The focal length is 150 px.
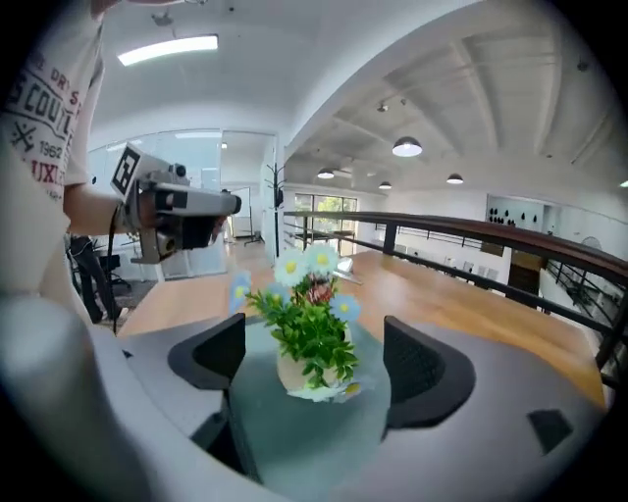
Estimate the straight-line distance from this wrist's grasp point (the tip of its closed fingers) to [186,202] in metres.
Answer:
0.171

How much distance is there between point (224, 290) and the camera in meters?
0.377

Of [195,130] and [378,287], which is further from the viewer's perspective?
[195,130]

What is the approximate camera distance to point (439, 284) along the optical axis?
420 mm

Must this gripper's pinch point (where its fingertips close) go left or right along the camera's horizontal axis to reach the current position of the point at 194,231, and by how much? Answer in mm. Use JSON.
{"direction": "left", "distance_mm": 162}

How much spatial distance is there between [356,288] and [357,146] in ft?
18.767

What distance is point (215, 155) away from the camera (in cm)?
189.9

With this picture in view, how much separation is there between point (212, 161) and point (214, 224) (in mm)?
2673

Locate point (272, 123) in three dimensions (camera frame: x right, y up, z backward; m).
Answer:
(-0.762, 2.210, -2.119)

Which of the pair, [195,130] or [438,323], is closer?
[438,323]

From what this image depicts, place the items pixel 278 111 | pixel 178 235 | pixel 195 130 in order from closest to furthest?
pixel 178 235
pixel 195 130
pixel 278 111

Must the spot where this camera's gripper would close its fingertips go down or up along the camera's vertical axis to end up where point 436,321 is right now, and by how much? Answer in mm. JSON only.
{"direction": "down", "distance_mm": 113}

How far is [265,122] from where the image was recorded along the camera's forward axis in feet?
6.799

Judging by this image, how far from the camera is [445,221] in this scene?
547mm

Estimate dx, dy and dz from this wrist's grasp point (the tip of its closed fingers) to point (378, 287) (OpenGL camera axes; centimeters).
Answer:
(19.7, -6.8, -31.6)

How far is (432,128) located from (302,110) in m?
3.790

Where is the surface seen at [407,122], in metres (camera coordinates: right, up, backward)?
(2.432, 3.326, -2.839)

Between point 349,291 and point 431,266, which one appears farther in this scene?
point 431,266

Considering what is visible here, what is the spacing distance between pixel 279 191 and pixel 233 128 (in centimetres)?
138.6

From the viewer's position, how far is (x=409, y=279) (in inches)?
18.43

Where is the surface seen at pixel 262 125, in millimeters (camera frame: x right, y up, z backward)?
(-918, 2117, -2072)

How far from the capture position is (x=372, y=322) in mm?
283

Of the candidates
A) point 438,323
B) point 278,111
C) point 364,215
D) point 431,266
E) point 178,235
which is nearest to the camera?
point 178,235

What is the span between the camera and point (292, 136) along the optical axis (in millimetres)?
2027

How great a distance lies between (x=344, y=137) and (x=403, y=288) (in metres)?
5.236

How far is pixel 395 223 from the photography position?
800 mm

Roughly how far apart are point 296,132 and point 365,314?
244.7cm
